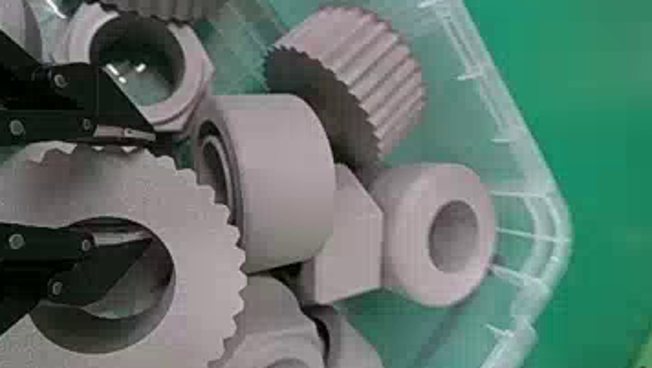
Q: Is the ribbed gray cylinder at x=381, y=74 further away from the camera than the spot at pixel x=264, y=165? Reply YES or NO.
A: YES.
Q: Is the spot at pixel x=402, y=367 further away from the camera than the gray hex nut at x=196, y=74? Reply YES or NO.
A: YES.
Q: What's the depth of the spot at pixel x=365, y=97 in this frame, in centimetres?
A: Approx. 22.3 cm.
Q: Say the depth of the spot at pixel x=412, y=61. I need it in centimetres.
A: Approx. 23.7 cm.
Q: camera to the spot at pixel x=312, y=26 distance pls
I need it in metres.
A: Approx. 0.227 m.
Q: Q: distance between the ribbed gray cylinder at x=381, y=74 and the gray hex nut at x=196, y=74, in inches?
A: Approx. 4.2 in.
